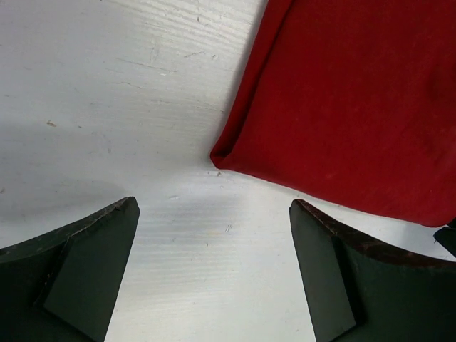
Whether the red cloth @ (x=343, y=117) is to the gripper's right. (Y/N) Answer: Y
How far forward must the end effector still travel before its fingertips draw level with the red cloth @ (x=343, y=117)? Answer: 6.1 centimeters
